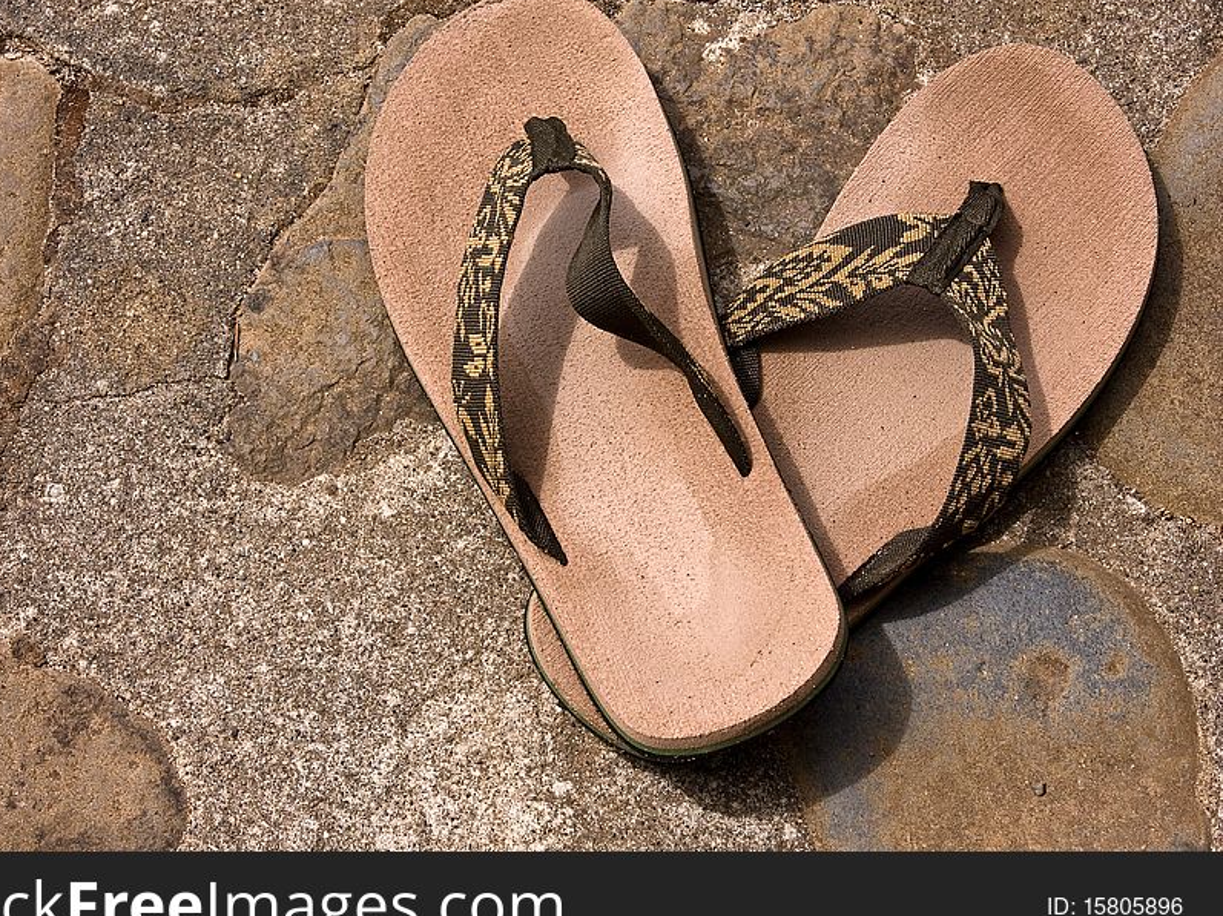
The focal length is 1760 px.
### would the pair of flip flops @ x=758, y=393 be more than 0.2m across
Yep

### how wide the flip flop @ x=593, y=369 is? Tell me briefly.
0.098m or so.

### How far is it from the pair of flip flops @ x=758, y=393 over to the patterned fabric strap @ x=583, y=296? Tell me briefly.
Roughly 0.075m in a straight line.

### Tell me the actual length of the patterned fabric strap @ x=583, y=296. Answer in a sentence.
I'd say 0.146m.

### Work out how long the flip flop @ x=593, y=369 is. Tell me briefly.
Estimated 0.264m.

